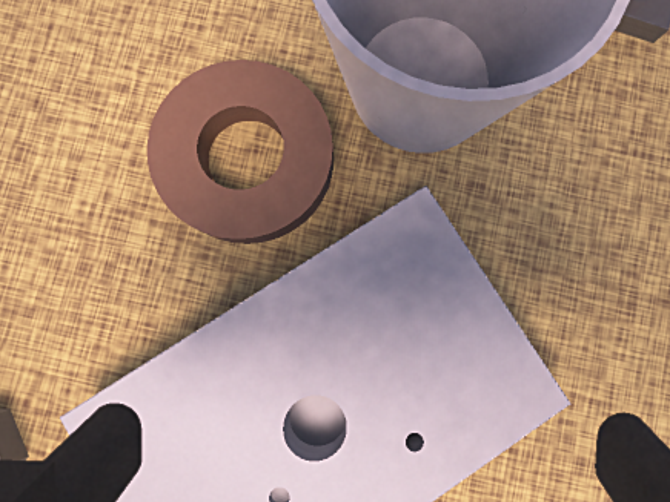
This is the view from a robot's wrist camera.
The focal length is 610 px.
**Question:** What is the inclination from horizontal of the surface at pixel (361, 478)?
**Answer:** 0 deg

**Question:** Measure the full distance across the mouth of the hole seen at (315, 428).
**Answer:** 0.8 in

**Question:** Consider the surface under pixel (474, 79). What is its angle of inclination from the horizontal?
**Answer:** 0 deg

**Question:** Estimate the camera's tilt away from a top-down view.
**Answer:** 5 deg

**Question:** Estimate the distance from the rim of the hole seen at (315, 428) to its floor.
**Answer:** 0.9 in

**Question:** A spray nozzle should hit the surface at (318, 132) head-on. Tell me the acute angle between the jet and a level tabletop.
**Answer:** 90 deg

